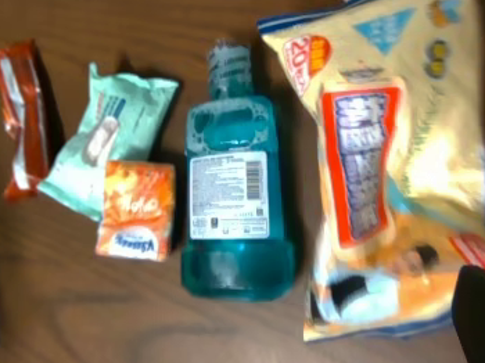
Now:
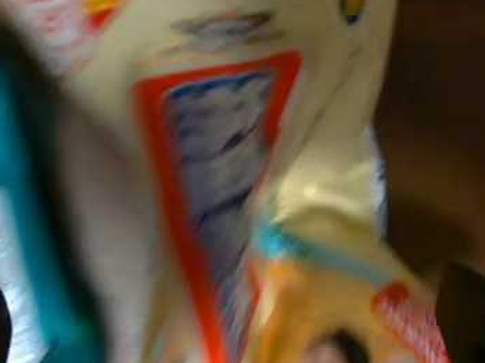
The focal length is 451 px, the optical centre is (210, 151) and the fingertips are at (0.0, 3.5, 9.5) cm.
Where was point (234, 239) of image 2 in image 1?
[358, 169]
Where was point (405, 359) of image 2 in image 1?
[462, 265]
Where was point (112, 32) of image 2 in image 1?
[318, 76]
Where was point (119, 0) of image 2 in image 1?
[323, 65]
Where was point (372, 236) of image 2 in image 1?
[475, 217]
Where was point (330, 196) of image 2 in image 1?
[449, 190]
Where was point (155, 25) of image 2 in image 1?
[334, 73]
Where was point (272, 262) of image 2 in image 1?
[400, 214]
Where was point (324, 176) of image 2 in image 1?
[443, 175]
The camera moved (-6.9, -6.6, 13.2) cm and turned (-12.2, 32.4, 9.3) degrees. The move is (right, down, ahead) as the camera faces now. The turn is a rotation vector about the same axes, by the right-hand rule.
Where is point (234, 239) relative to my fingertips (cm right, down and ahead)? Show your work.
Match in image 1: (358, 169)
Lens distortion: small
With the camera's turn undone = (358, 169) rotated by (12.2, -32.4, -9.3) degrees = (89, 68)
Shift in y = 68 - 239 = -171 px
Pixels from centre = 68 - 151 = -83 px
Depth = (focal length · move down - pixels from centre · move ahead) / shift = (451 · (-6.6) - (-83) · 13.2) / (-171) = (-2976.6 - (-1095.6)) / (-171) = -1881 / (-171) = 11.0 cm
Right of the camera = (x - centre x) · depth / focal length = (234 - 210) · 11.0 / 451 = 0.6 cm
Down from the camera = (y - centre y) · depth / focal length = (239 - 151) · 11.0 / 451 = 2.1 cm
Offset = (right, down, depth) - fingertips = (0.6, 2.1, 11.0) - (0.0, 3.5, 9.5) = (0.6, -1.4, 1.5) cm
Would the fingertips close on that exact spot? no
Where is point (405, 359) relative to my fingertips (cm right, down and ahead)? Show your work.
Match in image 1: (462, 265)
Lens distortion: small
With the camera's turn undone = (462, 265) rotated by (12.2, -32.4, -9.3) degrees = (188, 140)
Shift in y = 140 - 359 = -219 px
Pixels from centre = 140 - 151 = -11 px
Depth = (focal length · move down - pixels from centre · move ahead) / shift = (451 · (-6.6) - (-11) · 13.2) / (-219) = (-2976.6 - (-145.2)) / (-219) = -2831.4 / (-219) = 12.9 cm
Right of the camera = (x - centre x) · depth / focal length = (405 - 210) · 12.9 / 451 = 5.6 cm
Down from the camera = (y - centre y) · depth / focal length = (359 - 151) · 12.9 / 451 = 5.9 cm
Offset = (right, down, depth) - fingertips = (5.6, 5.9, 12.9) - (0.0, 3.5, 9.5) = (5.6, 2.4, 3.4) cm
Would the fingertips close on that exact spot? no
